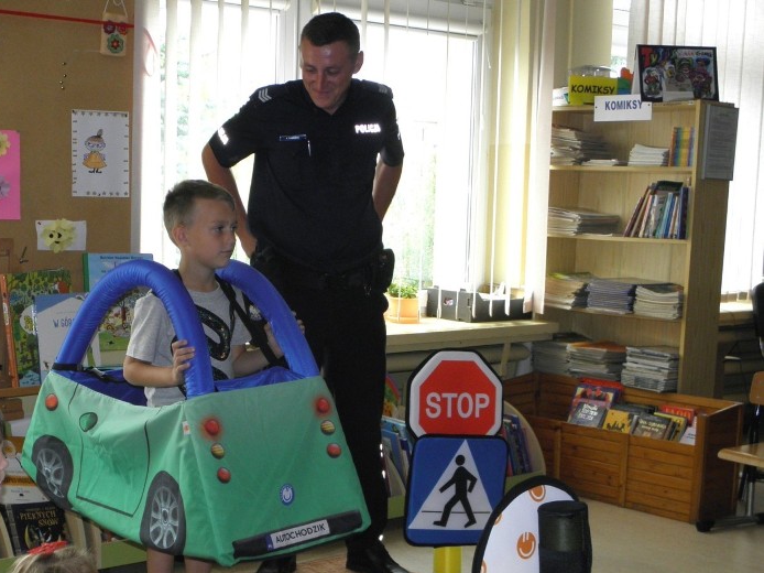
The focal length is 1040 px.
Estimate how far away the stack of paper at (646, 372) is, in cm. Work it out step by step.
Opposite edges: (621, 372), (678, 372)
Physical size: about 26.2 cm
Size in the image = 678 - 621 = 57 px
Distance = focal length * physical size / size in the image = 1040 * 26.2 / 57 = 478.0 cm
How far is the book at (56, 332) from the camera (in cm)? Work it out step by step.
Opposite edges: (35, 298), (44, 378)
Physical size: about 26.8 cm
Size in the image = sqrt((44 - 35)^2 + (378 - 298)^2) = 81 px
Distance = focal length * physical size / size in the image = 1040 * 26.8 / 81 = 344.1 cm
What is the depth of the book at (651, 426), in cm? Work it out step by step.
Opposite edges: (634, 423), (670, 429)
Physical size: about 15.5 cm
Size in the image = sqrt((670 - 634)^2 + (429 - 423)^2) = 36 px
Distance = focal length * physical size / size in the image = 1040 * 15.5 / 36 = 447.8 cm
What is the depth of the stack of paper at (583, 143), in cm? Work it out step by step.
Opposite edges: (550, 145), (610, 145)
Physical size: about 29.3 cm
Size in the image = 610 - 550 = 60 px
Distance = focal length * physical size / size in the image = 1040 * 29.3 / 60 = 507.9 cm
